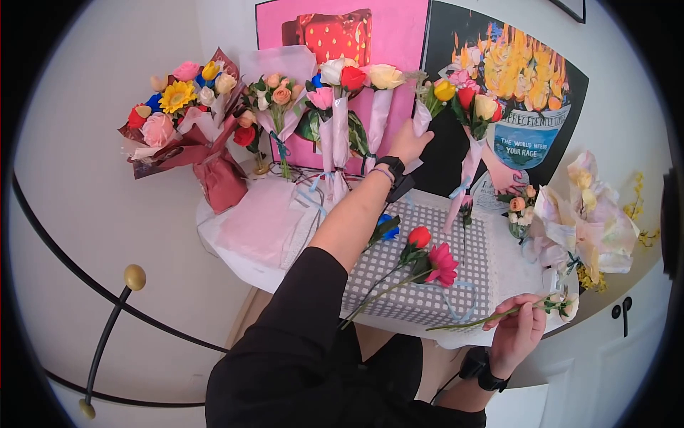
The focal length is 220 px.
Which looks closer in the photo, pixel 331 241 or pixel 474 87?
pixel 331 241

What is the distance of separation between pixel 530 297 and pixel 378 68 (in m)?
0.459

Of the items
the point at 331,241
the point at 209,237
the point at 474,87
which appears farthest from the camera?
the point at 209,237

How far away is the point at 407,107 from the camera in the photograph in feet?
1.577

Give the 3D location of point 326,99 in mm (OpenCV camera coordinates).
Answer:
(-40, -280, 432)

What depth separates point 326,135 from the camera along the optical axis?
1.698 feet

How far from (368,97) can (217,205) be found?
540 mm

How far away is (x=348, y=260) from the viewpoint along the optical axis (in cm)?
31.7

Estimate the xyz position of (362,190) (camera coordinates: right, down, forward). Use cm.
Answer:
(2.9, -5.4, 35.1)

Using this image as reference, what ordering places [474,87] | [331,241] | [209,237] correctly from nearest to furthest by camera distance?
1. [331,241]
2. [474,87]
3. [209,237]

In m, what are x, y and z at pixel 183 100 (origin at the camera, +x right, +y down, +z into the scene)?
(-0.361, -0.276, 0.331)

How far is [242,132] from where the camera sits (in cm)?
52.8

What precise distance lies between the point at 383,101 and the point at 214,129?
1.322 feet

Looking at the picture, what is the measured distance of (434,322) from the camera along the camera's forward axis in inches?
18.40

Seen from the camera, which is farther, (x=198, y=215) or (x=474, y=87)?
(x=198, y=215)

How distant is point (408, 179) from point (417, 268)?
0.647ft

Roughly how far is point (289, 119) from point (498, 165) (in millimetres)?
606

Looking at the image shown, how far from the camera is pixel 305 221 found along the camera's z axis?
1.893ft

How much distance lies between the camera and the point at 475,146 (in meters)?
0.407

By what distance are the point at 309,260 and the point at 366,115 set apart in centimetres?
43.3

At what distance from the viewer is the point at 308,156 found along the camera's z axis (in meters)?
0.691

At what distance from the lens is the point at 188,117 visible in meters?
0.326
